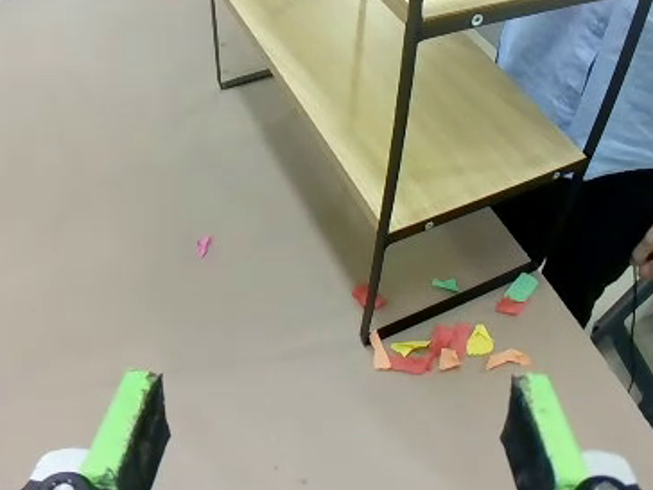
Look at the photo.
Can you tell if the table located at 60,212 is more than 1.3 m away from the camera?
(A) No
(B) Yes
A

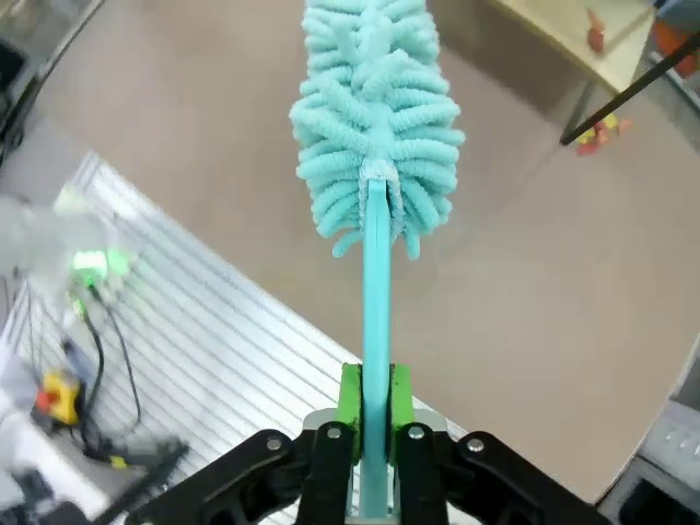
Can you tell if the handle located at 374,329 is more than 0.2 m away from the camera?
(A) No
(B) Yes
A

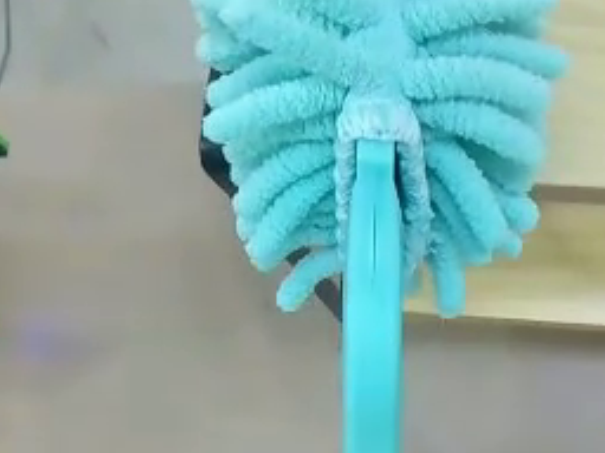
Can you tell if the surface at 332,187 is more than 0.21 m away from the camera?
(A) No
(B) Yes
A

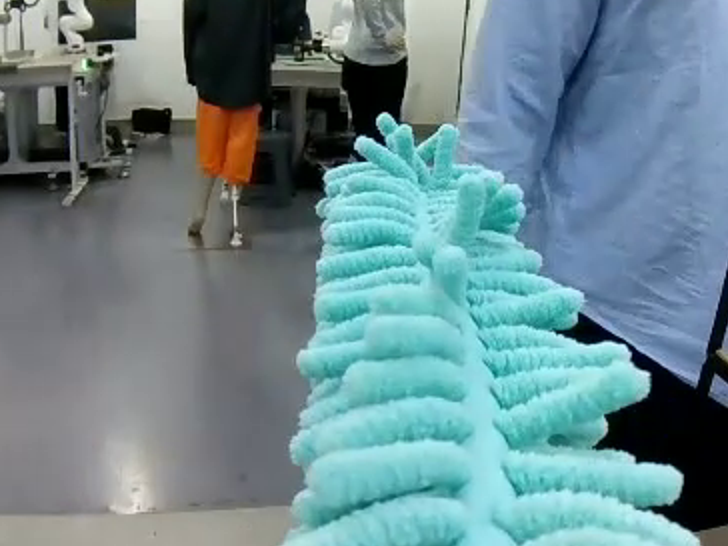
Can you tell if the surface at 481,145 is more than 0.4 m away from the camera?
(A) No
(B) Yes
B

